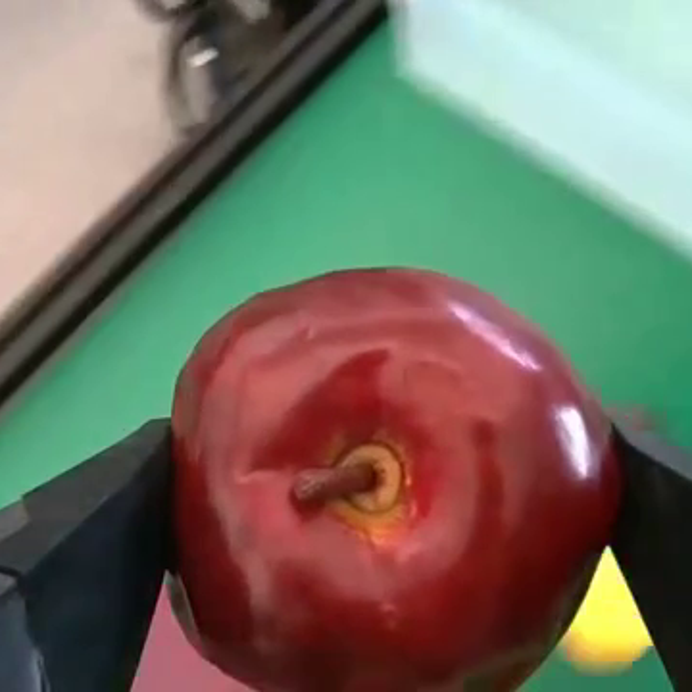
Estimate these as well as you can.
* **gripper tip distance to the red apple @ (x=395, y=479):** 2.9 centimeters.
